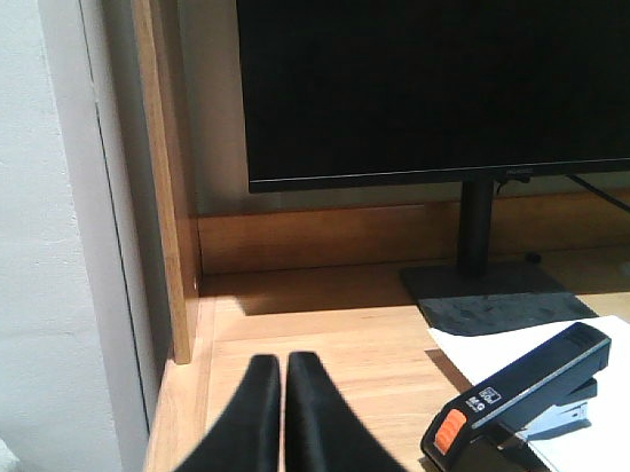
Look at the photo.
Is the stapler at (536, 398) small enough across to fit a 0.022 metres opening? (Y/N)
N.
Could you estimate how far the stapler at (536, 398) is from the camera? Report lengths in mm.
Around 375 millimetres.
